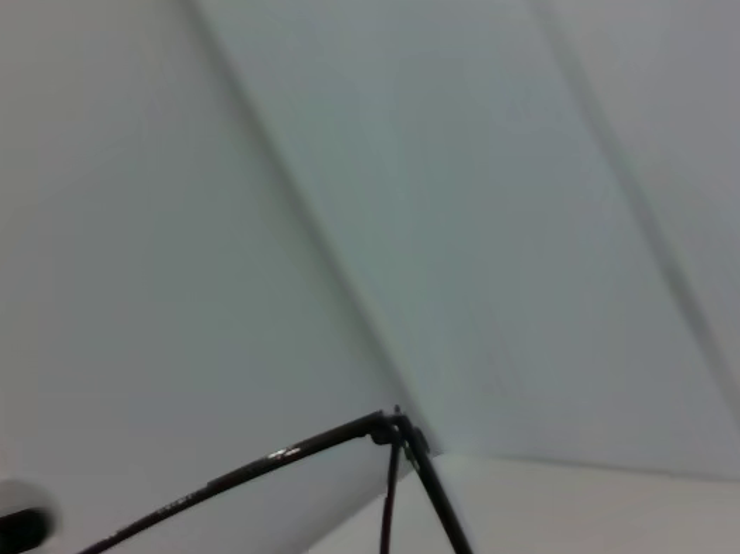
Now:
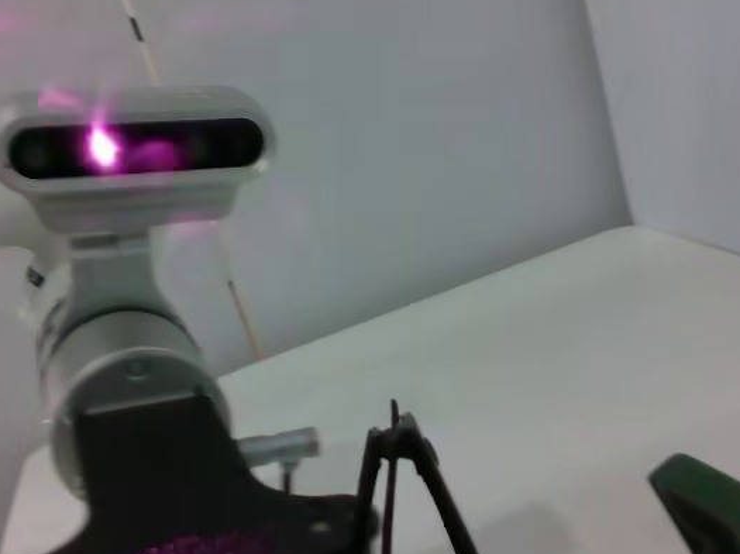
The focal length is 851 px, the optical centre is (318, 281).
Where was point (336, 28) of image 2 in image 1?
[165, 338]
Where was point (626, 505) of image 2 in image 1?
out of view
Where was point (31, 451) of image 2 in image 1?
out of view
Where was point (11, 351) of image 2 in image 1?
out of view
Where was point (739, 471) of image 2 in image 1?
out of view
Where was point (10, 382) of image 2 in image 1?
out of view
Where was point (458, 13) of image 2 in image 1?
[270, 299]
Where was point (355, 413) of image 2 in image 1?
out of view
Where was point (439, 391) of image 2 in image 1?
out of view
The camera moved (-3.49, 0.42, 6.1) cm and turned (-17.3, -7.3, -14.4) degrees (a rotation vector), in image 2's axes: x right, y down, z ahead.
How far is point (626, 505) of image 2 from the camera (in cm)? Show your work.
Same point in image 1: out of view, so can't triangulate
Depth by eye ≈ 45.1 cm
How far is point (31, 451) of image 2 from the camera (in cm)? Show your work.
Same point in image 1: out of view, so can't triangulate
Depth by eye ≈ 74.1 cm
